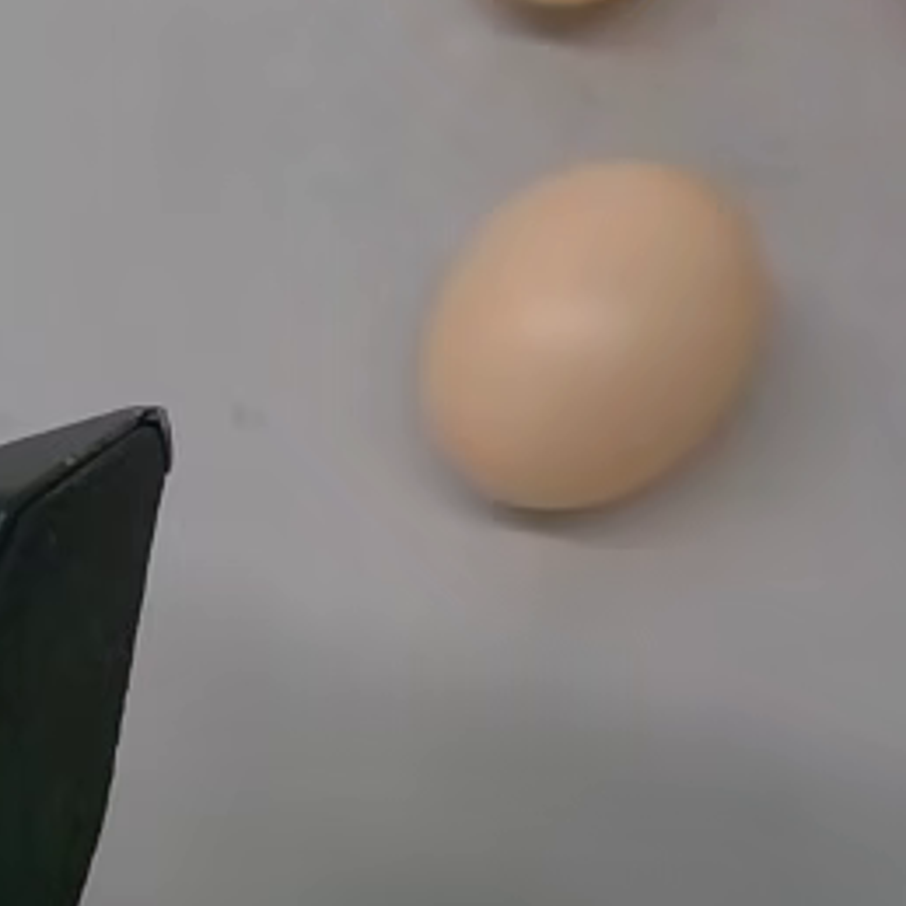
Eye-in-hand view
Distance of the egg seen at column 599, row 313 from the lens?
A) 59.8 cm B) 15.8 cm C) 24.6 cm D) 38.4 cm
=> B) 15.8 cm
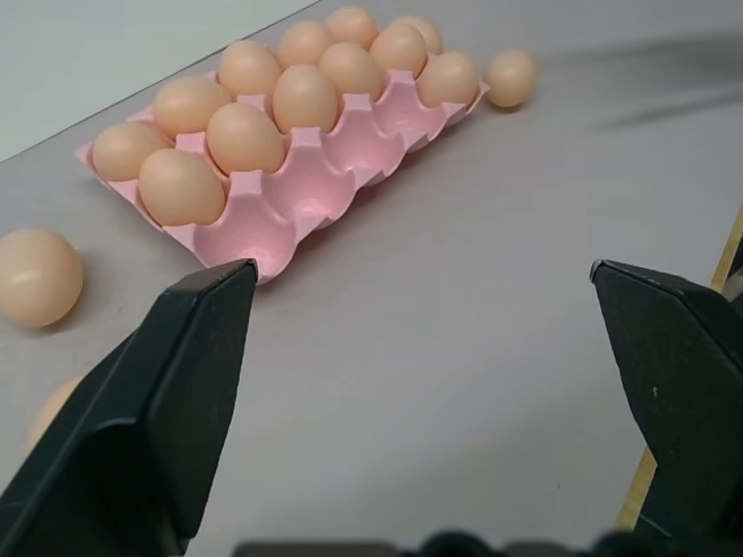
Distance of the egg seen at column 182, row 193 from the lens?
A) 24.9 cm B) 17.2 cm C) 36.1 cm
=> A) 24.9 cm
